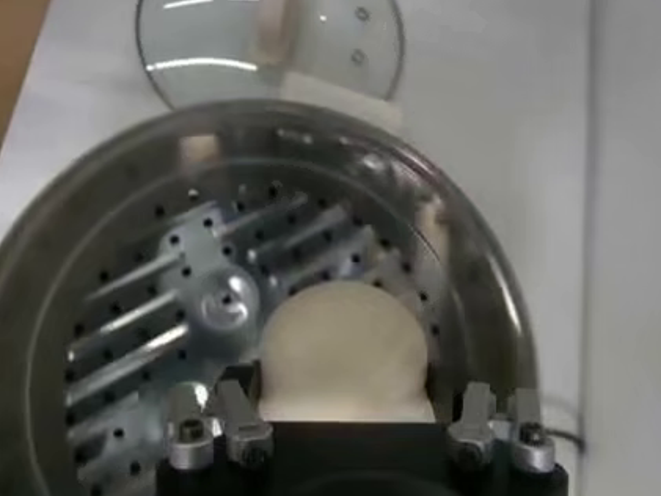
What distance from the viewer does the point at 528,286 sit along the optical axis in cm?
52.8

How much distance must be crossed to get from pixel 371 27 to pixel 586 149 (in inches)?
10.80

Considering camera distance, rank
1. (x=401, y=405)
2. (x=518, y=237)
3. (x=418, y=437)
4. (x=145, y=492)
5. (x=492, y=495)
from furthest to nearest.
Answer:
(x=518, y=237) → (x=145, y=492) → (x=401, y=405) → (x=418, y=437) → (x=492, y=495)

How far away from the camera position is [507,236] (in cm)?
53.8

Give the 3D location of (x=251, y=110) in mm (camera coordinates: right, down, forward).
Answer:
(-45, -78, 292)

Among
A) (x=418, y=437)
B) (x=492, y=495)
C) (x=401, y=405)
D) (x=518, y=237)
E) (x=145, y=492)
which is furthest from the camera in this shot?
(x=518, y=237)

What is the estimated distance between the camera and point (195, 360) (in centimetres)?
32.4

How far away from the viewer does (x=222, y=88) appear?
1.711 ft

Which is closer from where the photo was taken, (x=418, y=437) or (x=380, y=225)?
(x=418, y=437)

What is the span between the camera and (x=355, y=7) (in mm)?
569

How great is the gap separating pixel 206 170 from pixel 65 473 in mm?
203

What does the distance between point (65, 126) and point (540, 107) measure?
0.50 meters

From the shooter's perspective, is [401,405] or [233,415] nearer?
[233,415]

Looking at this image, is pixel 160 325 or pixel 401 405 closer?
pixel 401 405

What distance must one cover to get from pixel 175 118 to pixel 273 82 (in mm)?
267

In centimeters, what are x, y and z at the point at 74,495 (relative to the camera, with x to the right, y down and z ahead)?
(-15.0, 14.5, 29.4)

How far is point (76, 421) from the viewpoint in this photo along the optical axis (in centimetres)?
30.6

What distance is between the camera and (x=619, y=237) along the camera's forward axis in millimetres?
513

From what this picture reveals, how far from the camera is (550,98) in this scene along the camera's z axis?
583 millimetres

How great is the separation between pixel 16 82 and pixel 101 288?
1.17m

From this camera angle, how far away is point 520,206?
1.797 ft

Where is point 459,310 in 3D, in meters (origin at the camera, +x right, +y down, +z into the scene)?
(0.079, 0.038, 0.317)

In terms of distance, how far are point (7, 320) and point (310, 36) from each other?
1.361 feet
